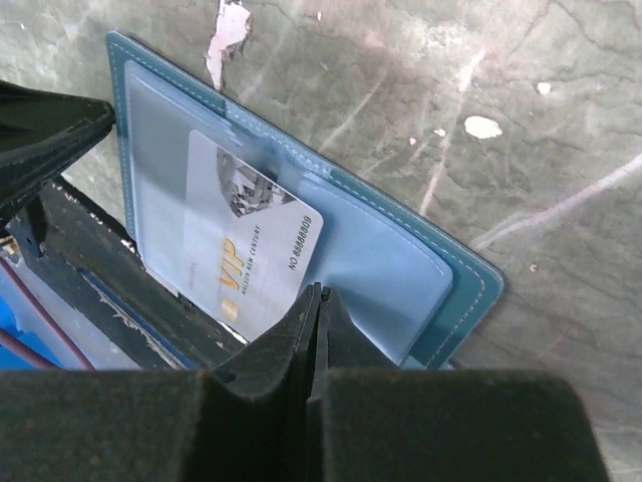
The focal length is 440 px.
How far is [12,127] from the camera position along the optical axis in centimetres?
15.4

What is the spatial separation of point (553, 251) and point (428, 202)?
0.033 meters

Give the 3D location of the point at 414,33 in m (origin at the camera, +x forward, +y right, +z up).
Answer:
(0.099, 0.022, 0.048)

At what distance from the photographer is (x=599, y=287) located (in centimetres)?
10.0

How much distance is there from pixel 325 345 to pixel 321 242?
0.194ft

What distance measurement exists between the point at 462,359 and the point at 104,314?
257 mm

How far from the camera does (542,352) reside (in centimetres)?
11.8

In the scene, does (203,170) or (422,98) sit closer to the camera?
(422,98)

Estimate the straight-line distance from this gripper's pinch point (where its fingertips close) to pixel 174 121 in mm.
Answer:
82

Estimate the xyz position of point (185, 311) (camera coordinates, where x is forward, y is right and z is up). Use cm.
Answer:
(23.9, -7.3, -3.8)

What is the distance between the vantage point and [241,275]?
0.587 ft

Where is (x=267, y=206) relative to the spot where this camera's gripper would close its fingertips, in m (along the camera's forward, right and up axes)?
(0.001, -0.018, 0.030)

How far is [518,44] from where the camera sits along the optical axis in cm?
8.8

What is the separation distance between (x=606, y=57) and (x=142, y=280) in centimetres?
23.9

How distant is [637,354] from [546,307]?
0.023m

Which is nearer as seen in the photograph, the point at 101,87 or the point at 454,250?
the point at 454,250

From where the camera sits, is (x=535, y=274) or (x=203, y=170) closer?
(x=535, y=274)

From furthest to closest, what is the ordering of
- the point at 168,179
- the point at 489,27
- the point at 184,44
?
the point at 168,179
the point at 184,44
the point at 489,27

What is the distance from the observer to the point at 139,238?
217mm

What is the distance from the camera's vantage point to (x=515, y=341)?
0.400 feet

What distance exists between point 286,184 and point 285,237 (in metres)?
0.021

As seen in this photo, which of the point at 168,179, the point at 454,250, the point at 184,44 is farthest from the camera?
the point at 168,179

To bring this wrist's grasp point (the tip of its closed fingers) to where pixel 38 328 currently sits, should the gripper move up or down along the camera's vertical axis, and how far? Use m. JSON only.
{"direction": "down", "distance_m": 0.072}

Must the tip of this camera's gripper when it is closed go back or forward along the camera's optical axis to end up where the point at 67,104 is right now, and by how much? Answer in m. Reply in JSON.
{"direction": "forward", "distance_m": 0.026}

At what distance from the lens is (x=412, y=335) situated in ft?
0.458

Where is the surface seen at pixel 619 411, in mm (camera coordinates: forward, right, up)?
(112, 79, -45)

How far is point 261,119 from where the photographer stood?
0.139m
